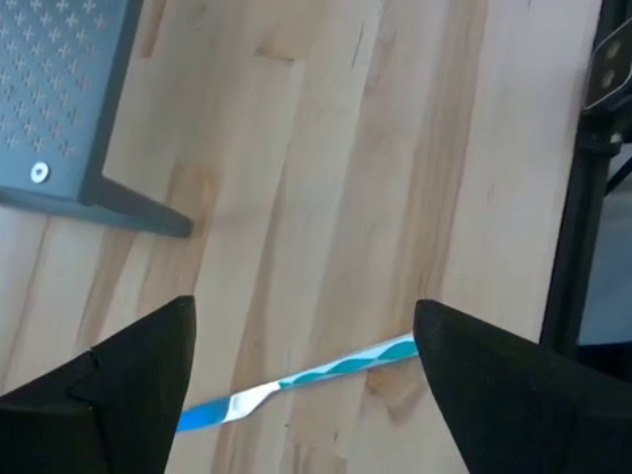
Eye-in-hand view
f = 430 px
[request] how far in front of the tool tip is the blue-and-white knife located at (296, 379), along the approach
Use cm. Reply in plain English.
[reply] 14.9 centimetres.
[request] In the eye-in-hand camera, how far vertically is the blue-and-white knife located at (296, 379) from the gripper's approach line in cm? Reply in plain English.
[reply] A correction of 13.6 centimetres down.
